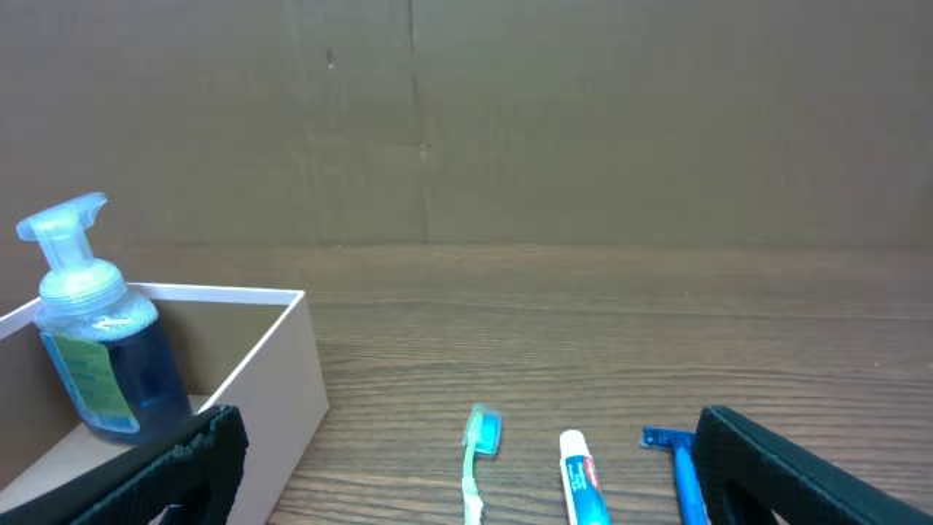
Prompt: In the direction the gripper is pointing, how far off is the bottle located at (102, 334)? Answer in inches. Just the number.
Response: 6.9

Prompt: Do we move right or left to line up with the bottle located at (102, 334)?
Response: left

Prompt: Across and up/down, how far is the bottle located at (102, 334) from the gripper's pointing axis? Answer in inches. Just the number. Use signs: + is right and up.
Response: -8.9, -3.7

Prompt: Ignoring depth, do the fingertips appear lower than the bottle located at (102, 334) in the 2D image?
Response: yes

